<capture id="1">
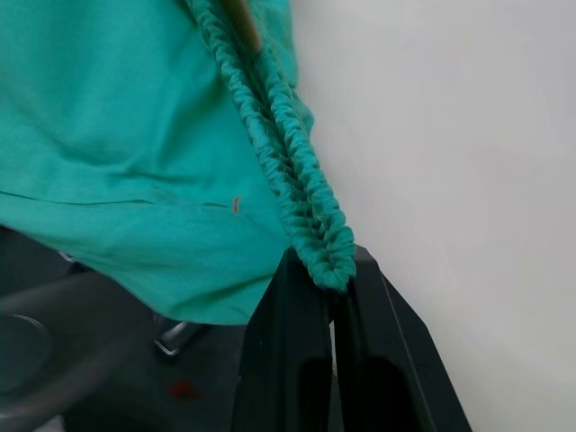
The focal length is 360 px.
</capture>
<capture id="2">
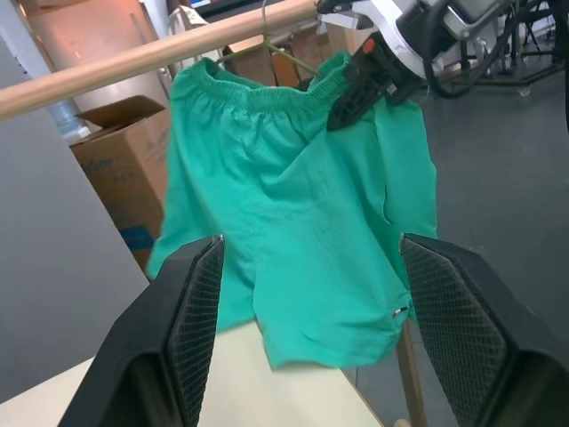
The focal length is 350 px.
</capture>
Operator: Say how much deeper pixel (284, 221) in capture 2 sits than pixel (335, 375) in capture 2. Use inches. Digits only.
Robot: 3.0
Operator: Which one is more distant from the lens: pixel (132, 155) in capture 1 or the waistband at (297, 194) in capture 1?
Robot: pixel (132, 155) in capture 1
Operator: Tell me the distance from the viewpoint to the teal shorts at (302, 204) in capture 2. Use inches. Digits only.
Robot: 15.9
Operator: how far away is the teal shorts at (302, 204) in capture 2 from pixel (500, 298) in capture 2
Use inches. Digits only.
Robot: 13.4
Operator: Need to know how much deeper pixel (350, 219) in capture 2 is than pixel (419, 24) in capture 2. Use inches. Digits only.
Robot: 4.7
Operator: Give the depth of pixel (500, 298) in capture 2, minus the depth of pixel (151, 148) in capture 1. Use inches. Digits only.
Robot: -1.9
